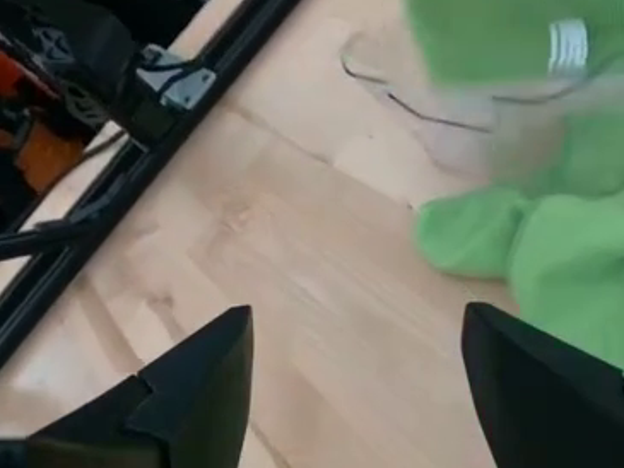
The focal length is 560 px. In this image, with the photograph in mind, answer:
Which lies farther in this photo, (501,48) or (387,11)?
(387,11)

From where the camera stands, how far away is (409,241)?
1.291 ft

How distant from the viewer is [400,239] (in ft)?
1.309

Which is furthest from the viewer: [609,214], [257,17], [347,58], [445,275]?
[257,17]

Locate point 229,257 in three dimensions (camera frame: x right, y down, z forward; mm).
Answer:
(-72, 20, 486)

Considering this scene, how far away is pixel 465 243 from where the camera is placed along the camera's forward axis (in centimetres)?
35.3

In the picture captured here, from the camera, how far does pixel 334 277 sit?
41.5cm

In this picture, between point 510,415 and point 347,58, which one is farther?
point 347,58

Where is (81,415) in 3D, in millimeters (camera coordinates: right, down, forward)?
(-27, 21, 63)

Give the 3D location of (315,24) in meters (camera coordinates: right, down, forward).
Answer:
(0.003, -0.223, 0.588)

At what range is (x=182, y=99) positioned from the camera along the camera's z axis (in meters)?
0.609

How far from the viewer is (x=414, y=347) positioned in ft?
1.160

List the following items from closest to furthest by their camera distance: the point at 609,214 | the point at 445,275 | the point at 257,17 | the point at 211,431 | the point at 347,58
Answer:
1. the point at 211,431
2. the point at 609,214
3. the point at 445,275
4. the point at 347,58
5. the point at 257,17

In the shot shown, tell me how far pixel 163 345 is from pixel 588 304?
1.109 feet

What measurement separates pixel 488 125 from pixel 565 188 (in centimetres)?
8.3

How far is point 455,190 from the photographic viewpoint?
0.394 meters

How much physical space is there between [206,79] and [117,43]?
10.9cm

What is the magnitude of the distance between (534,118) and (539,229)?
0.379 feet

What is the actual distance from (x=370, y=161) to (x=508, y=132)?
110 millimetres

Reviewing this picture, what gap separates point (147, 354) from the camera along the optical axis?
19.03 inches

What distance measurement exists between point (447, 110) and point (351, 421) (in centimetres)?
24.4

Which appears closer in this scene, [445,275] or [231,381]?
[231,381]

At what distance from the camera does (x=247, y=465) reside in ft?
1.235
